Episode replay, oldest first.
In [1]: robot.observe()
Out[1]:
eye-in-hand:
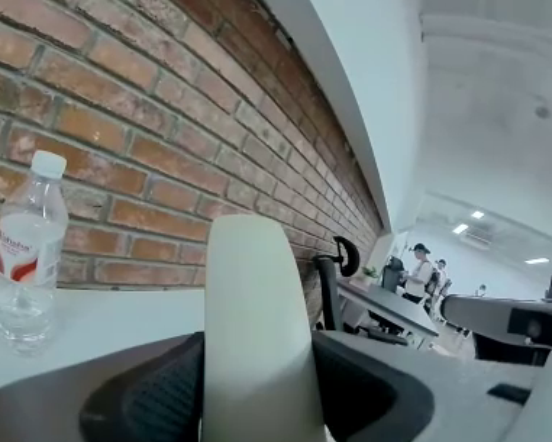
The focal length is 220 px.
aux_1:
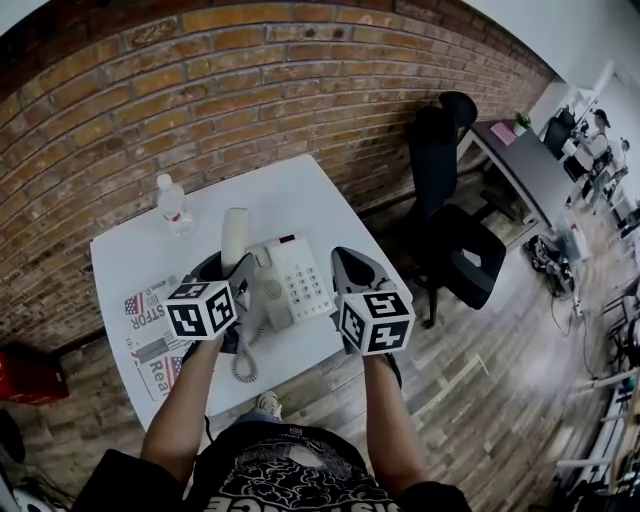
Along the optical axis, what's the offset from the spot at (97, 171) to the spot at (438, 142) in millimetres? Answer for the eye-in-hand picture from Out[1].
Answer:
Around 2219 millimeters
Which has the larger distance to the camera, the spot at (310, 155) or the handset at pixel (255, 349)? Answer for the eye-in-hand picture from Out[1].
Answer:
The spot at (310, 155)
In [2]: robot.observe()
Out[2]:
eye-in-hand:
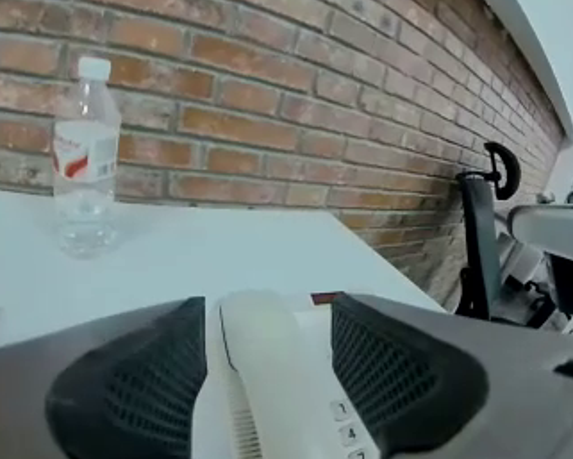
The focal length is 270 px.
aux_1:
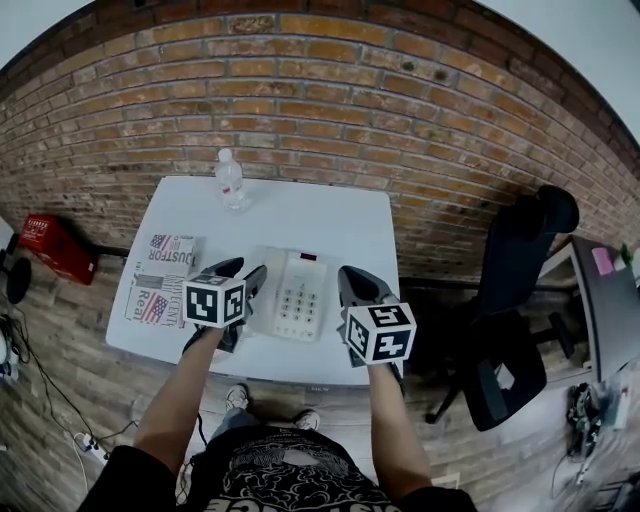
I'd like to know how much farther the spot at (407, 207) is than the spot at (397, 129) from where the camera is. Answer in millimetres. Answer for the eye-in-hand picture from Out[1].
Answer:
Around 1400 millimeters
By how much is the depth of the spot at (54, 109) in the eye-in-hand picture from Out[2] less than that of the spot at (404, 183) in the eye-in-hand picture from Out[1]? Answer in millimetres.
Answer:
1788 millimeters
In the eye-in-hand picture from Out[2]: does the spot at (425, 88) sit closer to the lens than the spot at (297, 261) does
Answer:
No
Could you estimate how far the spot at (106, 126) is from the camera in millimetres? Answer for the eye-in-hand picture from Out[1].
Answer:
Around 269 millimeters
